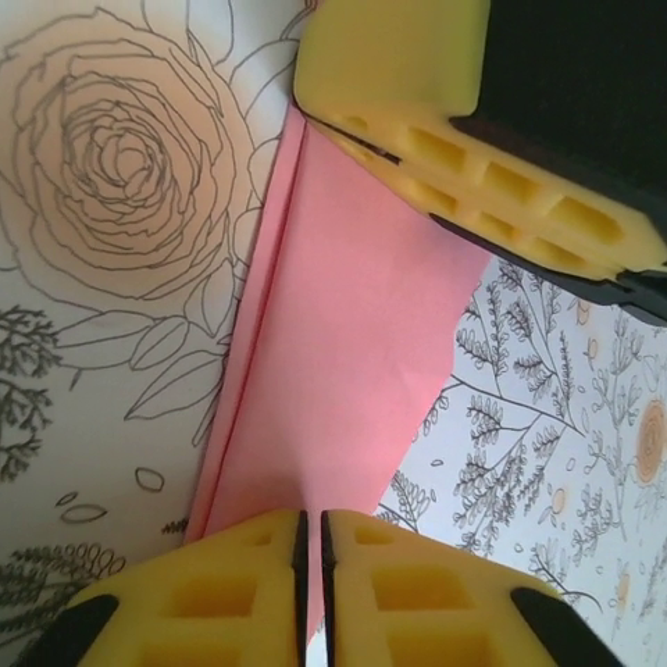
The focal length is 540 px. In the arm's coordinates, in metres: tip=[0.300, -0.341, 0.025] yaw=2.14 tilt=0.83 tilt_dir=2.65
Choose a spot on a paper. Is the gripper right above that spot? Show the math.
Paper: pixel (342, 361)
Where the gripper would land: (281, 517)
Gap right in the image ≈ 0.014 m
Gap up in the image ≈ 0.028 m
Image right, in the arm's axes = (cos(yaw), sin(yaw)) = (cos(2.14), sin(2.14)) = (-0.539, 0.842)
Image up, in the arm's axes = (-sin(yaw), cos(yaw)) = (-0.842, -0.539)
Move = gap right × image right + gap up × image up = 0.014 × (-0.539, 0.842) + 0.028 × (-0.842, -0.539) = (-0.031, -0.003) m
New position = tip + move = (0.300, -0.341) + (-0.031, -0.003) = (0.269, -0.344) m
Distance to move = √((-0.031)² + (-0.003)²) = 0.031 m
Lined up (within 0.02 m)? 0.031 ≥ 0.02, so no
